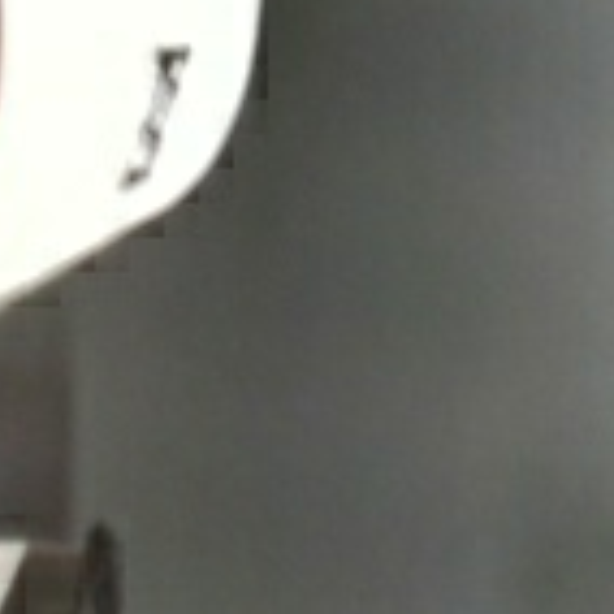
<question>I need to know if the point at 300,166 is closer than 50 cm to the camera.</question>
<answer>yes</answer>
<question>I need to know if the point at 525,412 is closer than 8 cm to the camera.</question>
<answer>no</answer>
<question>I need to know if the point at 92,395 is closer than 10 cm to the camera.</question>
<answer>no</answer>
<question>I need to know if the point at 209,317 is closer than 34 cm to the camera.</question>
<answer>yes</answer>
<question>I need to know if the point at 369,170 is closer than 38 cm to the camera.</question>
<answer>yes</answer>
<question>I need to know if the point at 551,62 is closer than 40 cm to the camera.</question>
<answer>yes</answer>
